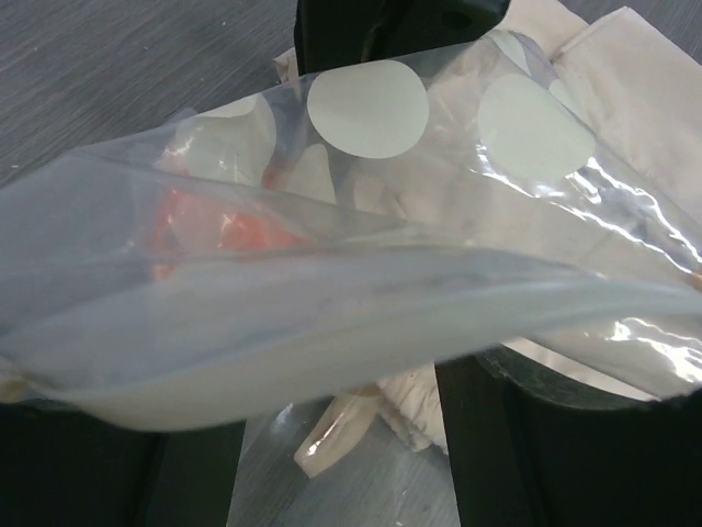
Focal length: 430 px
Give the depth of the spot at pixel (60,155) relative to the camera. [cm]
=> 23.0
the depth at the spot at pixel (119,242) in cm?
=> 20.4
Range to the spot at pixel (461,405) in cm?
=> 11.1
